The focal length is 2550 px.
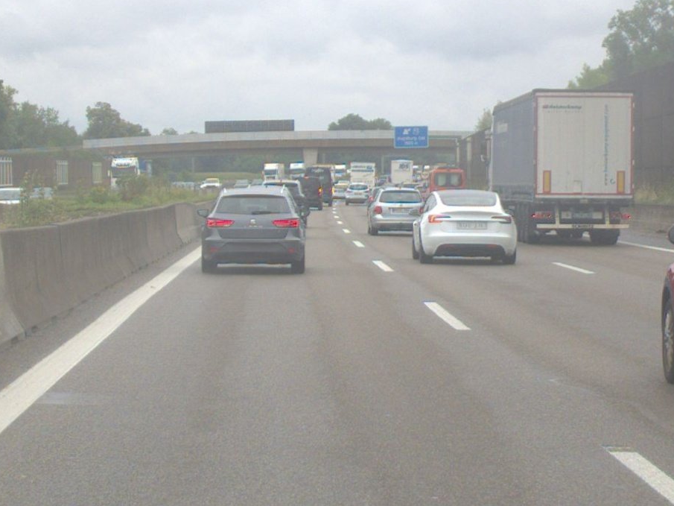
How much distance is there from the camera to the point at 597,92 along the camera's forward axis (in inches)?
2511

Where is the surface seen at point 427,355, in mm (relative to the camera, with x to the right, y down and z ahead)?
(753, 850, 21407)

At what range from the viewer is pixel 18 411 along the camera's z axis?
52.2 feet

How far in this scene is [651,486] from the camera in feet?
40.8

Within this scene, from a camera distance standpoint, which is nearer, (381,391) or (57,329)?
(381,391)

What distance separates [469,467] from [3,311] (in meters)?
8.82

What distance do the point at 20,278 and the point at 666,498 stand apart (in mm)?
12005

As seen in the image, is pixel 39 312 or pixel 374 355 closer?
pixel 374 355

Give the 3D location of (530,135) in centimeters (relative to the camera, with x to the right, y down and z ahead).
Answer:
(486, -293, 6395)

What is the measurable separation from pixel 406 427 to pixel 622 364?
5608 millimetres

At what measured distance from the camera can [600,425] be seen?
50.1 ft

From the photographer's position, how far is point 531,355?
2162 centimetres

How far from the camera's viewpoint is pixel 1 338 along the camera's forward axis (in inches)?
805

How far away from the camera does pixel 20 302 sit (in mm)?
22798

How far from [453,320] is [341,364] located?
635 centimetres

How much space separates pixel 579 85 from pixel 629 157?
7.22 feet

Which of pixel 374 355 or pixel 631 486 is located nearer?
pixel 631 486

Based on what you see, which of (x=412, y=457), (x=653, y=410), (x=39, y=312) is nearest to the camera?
(x=412, y=457)

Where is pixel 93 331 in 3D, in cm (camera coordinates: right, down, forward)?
(-227, 73, 2383)

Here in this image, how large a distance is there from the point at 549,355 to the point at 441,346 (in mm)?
1285

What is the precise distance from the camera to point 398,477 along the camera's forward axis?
12813 millimetres

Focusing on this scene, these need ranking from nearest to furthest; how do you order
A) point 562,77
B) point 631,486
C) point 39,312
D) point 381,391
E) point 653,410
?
point 631,486, point 653,410, point 381,391, point 39,312, point 562,77

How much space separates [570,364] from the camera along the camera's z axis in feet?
67.6
